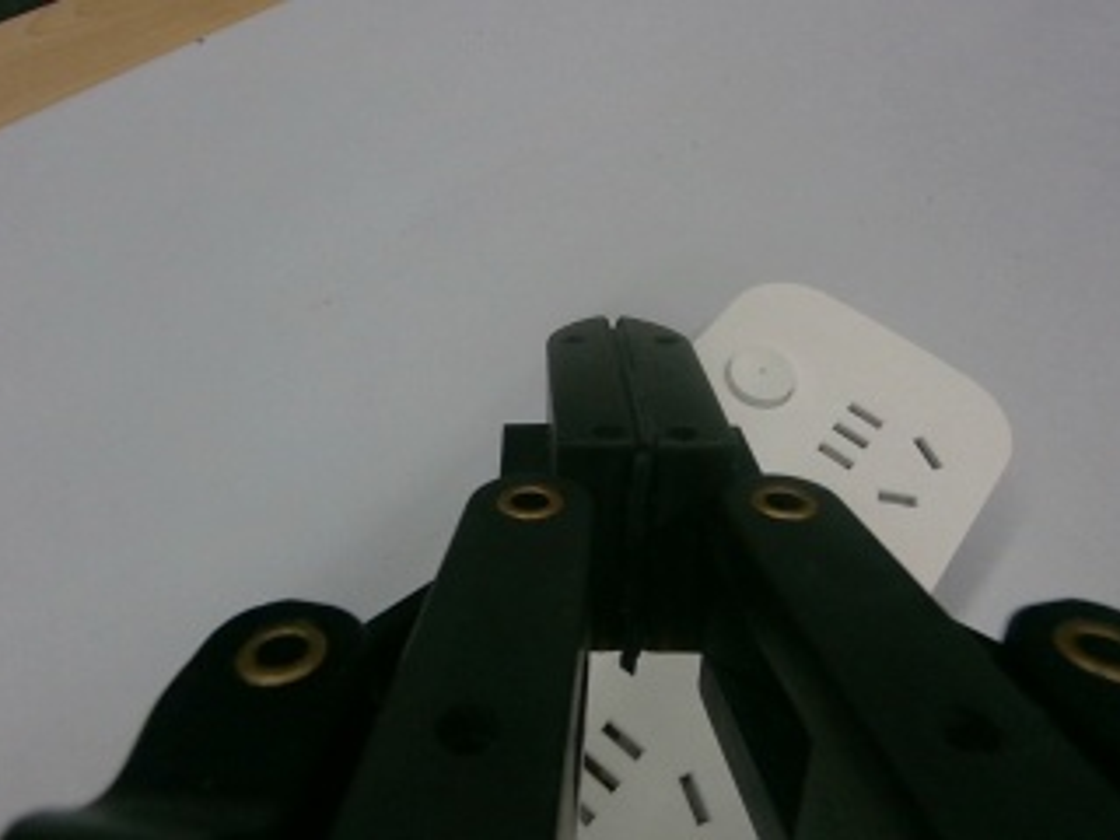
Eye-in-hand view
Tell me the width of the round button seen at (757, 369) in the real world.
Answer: 1.4 cm
